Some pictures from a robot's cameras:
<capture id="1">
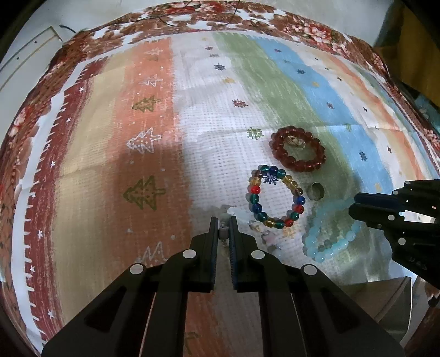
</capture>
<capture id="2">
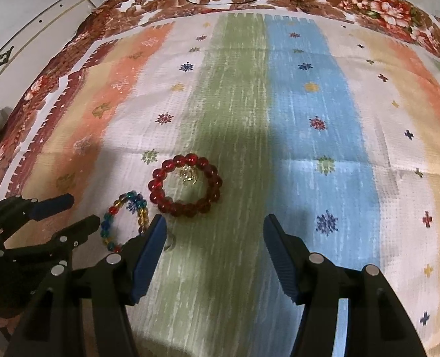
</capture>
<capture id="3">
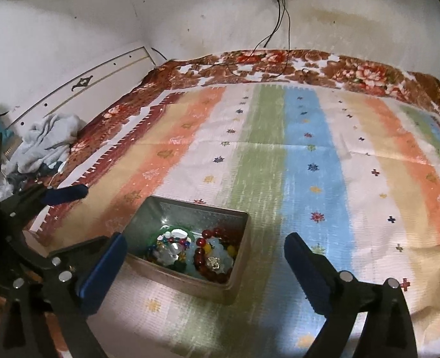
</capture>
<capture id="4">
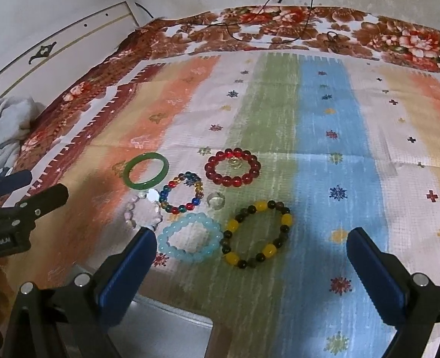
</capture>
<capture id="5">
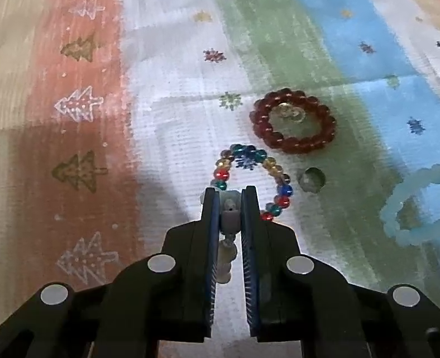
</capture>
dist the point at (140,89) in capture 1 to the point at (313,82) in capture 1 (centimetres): 34
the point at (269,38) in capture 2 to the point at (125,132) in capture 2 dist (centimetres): 30
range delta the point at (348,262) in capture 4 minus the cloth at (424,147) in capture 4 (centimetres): -7
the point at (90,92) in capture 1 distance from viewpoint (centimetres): 22
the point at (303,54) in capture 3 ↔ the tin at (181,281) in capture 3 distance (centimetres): 112
